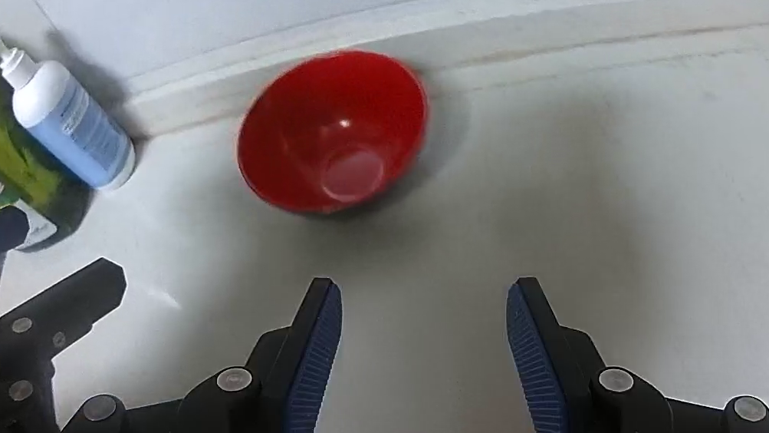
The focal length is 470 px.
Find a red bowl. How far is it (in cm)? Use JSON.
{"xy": [333, 131], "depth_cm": 32.4}
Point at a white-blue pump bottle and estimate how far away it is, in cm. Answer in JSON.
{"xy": [52, 104], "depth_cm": 27.1}
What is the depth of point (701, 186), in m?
0.28
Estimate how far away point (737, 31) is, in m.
0.35
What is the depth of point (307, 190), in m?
0.30
